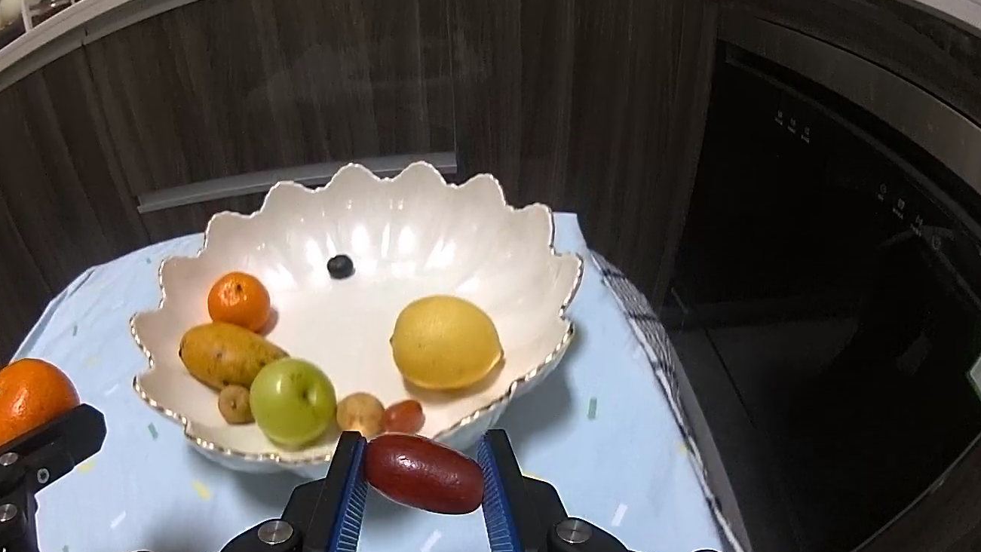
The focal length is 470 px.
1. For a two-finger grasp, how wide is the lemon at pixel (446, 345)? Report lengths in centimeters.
6.2
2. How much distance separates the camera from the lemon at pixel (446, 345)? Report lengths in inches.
9.7
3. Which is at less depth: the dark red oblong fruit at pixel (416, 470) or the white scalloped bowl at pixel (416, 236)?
dark red oblong fruit
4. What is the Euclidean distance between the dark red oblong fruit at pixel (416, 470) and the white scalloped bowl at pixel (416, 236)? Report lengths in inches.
11.4
